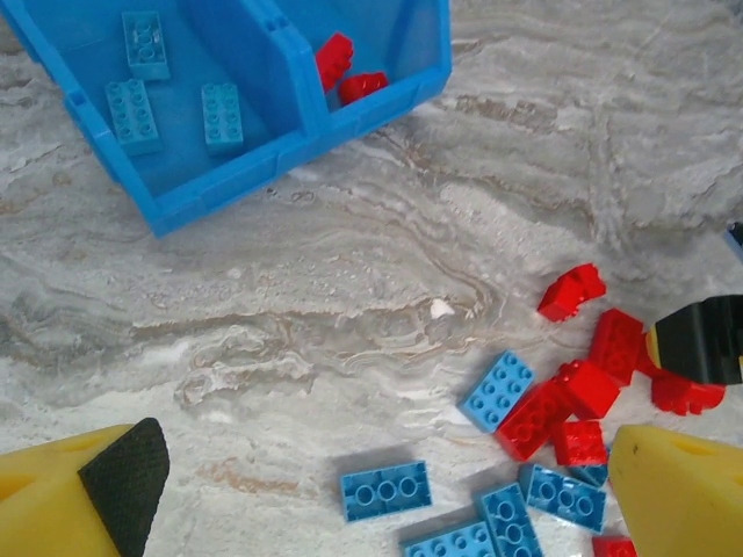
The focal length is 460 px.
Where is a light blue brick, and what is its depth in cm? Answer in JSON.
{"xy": [496, 393], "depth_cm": 36.7}
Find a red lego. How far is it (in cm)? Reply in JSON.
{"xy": [576, 440], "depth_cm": 34.2}
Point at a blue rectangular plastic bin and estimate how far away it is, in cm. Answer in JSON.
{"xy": [257, 45], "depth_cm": 35.7}
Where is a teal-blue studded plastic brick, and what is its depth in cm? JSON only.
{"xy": [468, 540], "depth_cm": 32.6}
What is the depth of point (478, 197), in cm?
45.4
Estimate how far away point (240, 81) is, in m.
0.423
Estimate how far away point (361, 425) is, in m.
0.358
